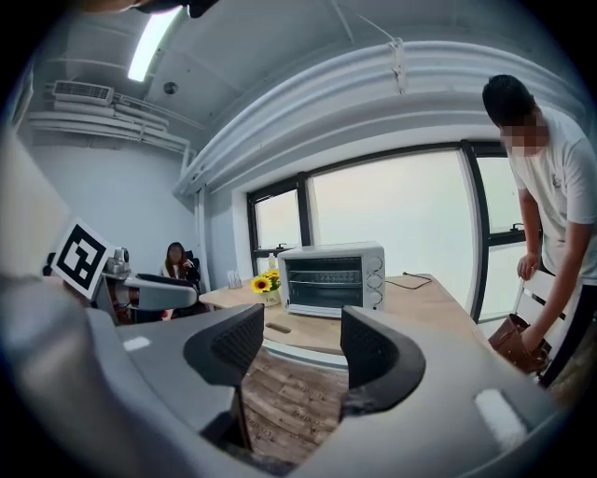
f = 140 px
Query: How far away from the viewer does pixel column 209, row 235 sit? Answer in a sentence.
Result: I'd say 2.10 m.
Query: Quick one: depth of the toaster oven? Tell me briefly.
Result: 0.53 m or so.
